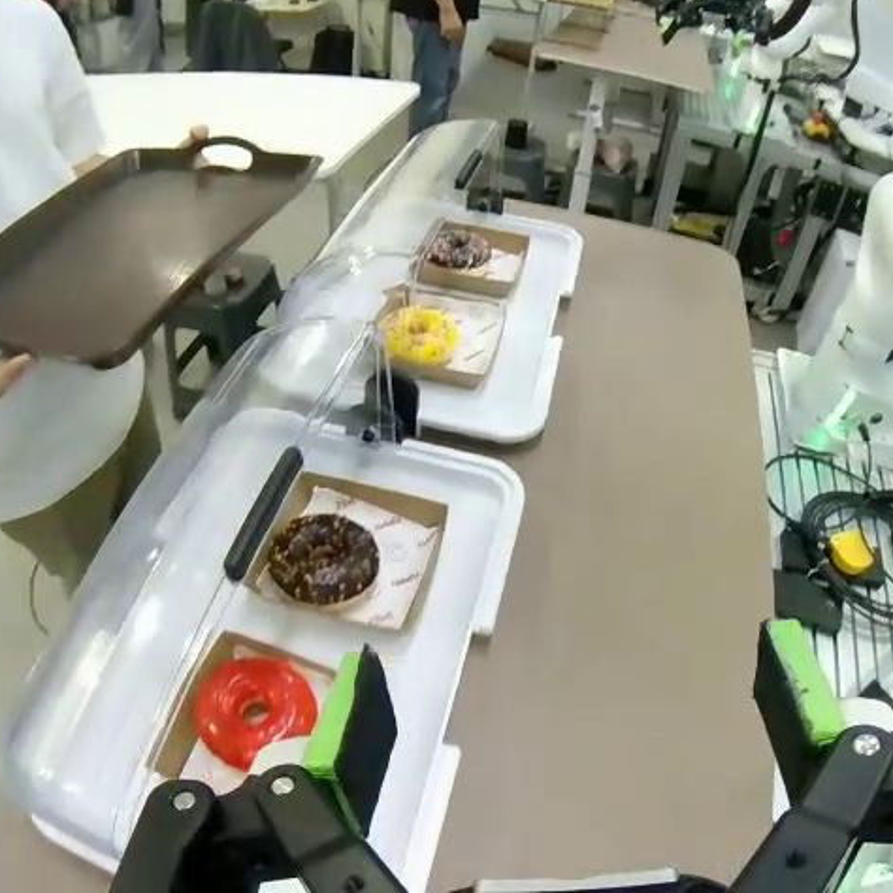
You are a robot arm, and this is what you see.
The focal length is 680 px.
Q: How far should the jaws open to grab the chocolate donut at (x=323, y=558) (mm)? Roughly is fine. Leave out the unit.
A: 91
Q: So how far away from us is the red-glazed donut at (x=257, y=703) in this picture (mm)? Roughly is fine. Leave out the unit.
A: 453
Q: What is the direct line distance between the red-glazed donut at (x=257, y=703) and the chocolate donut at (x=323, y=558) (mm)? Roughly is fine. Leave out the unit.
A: 135
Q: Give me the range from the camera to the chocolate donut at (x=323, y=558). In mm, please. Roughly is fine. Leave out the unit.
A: 543
